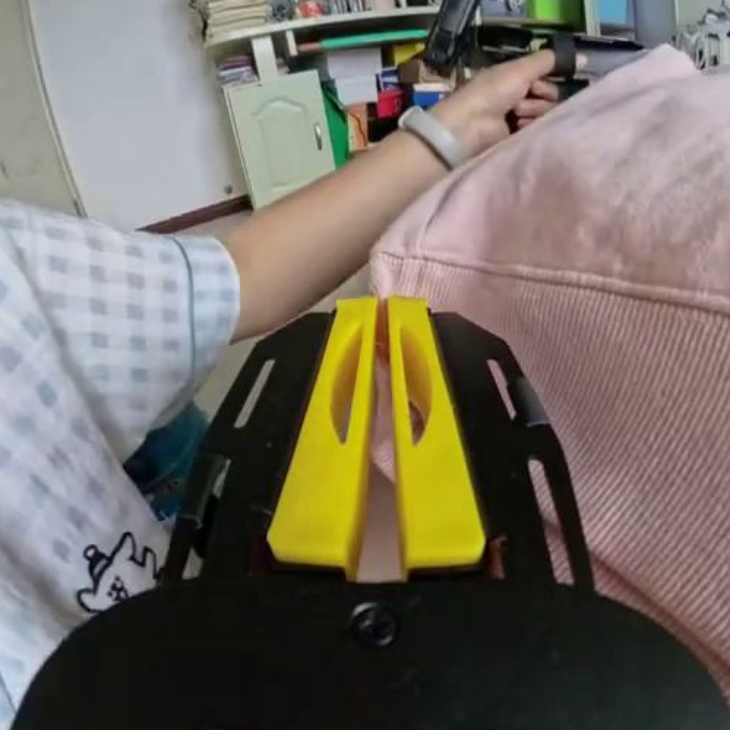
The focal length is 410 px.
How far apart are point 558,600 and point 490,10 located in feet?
8.617

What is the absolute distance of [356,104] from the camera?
79.45 inches

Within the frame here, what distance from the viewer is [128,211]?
2297 millimetres

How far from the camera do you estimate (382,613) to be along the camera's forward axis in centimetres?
5.2

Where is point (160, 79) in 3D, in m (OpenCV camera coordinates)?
(-1.262, -1.654, 1.873)

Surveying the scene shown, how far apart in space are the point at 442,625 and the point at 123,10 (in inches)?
115.10

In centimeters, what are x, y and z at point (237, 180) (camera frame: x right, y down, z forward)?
(-82.9, -115.4, 235.2)

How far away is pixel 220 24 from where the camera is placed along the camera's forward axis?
1390 millimetres

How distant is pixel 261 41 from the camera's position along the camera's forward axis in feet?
4.890

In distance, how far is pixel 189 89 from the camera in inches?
77.15

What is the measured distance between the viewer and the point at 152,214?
2.353 m

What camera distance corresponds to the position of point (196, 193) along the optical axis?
2.352 metres

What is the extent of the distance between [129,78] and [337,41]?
1.318 metres

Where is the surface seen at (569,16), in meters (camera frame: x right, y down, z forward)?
(1.257, -2.073, 1.689)

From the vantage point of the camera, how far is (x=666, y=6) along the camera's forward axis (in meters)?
1.470
